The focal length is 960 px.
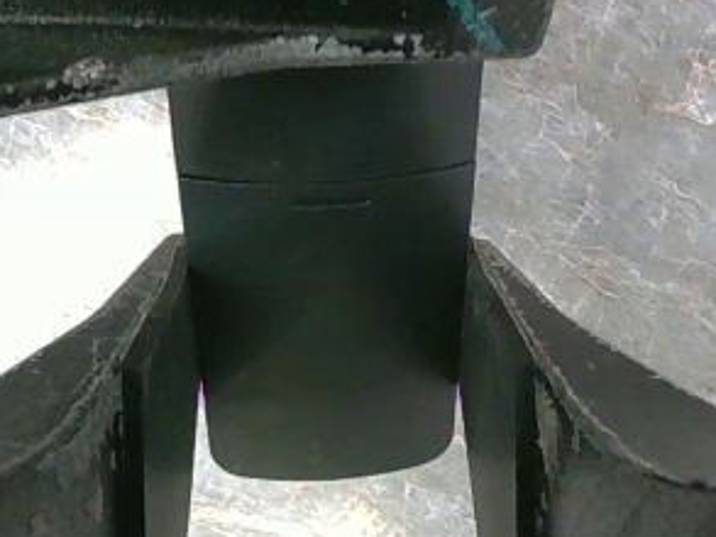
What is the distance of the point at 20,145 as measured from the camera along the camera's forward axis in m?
0.31

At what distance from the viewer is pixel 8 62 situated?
0.08m

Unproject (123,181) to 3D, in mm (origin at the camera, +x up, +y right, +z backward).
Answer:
(28, -76, -307)

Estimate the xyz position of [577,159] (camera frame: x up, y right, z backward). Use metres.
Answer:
(0.034, 0.069, -0.299)

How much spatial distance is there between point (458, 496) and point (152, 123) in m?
0.15

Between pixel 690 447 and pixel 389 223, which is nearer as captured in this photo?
pixel 690 447

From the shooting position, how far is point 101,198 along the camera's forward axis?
30.7 cm

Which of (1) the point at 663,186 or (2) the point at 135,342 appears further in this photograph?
(1) the point at 663,186

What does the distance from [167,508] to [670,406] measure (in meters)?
0.06

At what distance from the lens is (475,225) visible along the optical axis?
302 mm

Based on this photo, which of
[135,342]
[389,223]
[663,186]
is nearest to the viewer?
[135,342]

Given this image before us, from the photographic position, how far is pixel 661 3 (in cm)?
29.4

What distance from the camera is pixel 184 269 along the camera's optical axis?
131 millimetres

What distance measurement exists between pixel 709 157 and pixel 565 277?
0.06 meters

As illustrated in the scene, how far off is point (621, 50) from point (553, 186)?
0.158 feet

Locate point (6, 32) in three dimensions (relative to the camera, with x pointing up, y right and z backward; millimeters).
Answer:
(21, -32, -85)

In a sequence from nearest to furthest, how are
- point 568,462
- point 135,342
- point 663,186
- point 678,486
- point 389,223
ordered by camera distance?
point 678,486, point 568,462, point 135,342, point 389,223, point 663,186

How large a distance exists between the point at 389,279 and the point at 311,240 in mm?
13

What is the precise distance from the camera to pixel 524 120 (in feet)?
0.98

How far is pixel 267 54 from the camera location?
90 mm

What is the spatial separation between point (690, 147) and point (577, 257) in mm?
49

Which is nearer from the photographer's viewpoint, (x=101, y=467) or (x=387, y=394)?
(x=101, y=467)

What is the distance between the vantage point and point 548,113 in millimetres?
298
